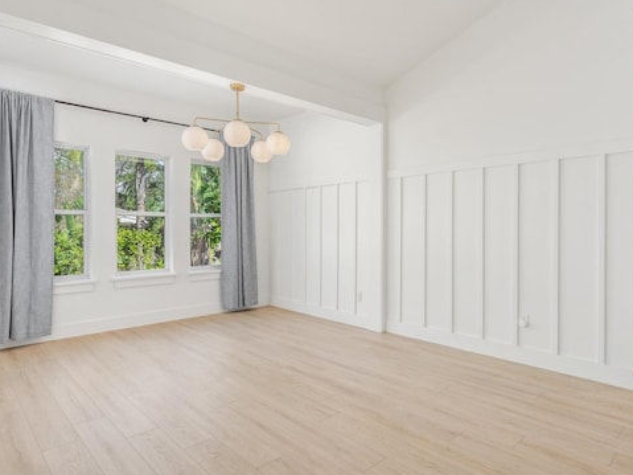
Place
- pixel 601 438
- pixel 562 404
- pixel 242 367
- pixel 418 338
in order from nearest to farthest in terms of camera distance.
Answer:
1. pixel 601 438
2. pixel 562 404
3. pixel 242 367
4. pixel 418 338

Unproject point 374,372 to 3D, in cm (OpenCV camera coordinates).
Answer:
(52, 117, 355)

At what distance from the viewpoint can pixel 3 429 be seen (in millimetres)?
2704

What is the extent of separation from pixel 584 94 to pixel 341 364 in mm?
3160

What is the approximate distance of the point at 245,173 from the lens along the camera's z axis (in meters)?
6.19

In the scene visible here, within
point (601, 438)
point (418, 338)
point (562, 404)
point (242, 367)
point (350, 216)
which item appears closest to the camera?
point (601, 438)

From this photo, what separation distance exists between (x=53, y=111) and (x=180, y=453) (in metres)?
4.01

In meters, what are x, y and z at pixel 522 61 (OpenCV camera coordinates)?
(1.93, -1.64, 3.61)

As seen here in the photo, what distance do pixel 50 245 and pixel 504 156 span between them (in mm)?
4799

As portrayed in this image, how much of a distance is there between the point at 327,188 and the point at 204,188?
1.85 m

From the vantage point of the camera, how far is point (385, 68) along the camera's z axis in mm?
4483

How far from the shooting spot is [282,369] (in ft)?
12.1

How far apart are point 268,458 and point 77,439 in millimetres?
1181

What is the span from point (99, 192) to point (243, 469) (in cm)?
397

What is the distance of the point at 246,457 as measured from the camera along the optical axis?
91.1 inches

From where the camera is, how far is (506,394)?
300 cm

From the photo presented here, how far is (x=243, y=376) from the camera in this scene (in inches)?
140

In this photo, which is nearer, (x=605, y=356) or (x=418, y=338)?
(x=605, y=356)

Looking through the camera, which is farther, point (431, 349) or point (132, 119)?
point (132, 119)

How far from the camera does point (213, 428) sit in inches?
104

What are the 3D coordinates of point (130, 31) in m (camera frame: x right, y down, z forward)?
(-1.34, -1.50, 3.00)

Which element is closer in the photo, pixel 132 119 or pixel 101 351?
pixel 101 351

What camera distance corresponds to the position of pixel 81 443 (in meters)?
2.51
